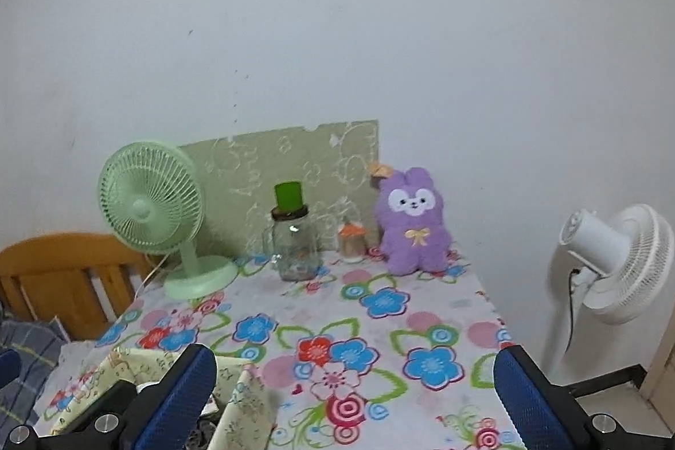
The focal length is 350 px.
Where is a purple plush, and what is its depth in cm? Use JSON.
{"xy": [409, 207], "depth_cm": 66.9}
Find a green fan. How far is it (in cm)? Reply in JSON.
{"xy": [151, 194], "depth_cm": 52.1}
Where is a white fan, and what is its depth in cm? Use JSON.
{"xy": [625, 256], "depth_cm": 59.7}
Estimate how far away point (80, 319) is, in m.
0.862
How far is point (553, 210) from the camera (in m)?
0.775
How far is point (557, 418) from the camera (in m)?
0.071
